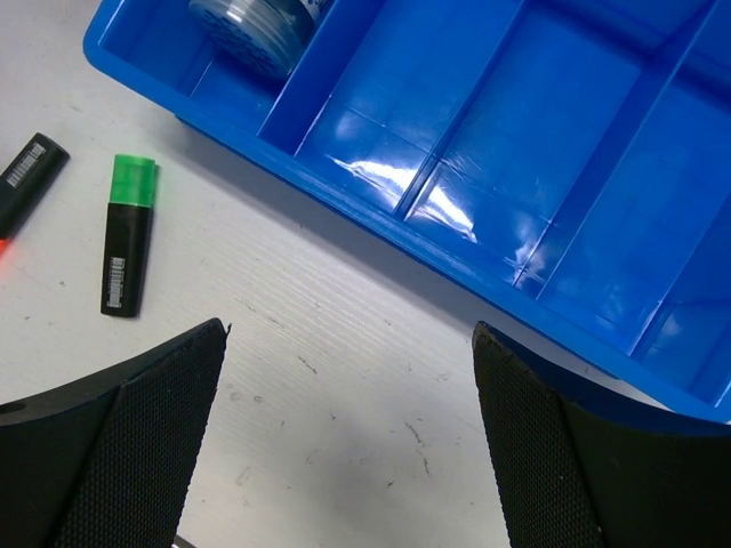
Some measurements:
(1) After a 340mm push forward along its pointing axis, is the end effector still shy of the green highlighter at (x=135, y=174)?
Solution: no
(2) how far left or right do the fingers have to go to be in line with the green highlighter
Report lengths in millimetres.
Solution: 144mm left
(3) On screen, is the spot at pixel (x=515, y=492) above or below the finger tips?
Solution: below
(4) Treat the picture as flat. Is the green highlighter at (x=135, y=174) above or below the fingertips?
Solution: above
